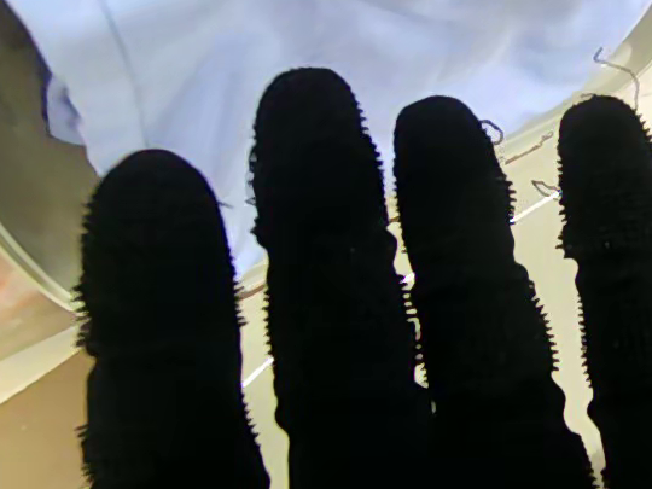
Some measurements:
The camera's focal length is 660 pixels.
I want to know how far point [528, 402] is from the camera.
Around 9.3 cm.
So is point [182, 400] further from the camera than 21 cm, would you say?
no
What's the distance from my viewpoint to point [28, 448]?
Looks like 37.6 cm.
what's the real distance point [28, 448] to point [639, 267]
Around 34.9 cm.
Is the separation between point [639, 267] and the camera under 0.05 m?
no
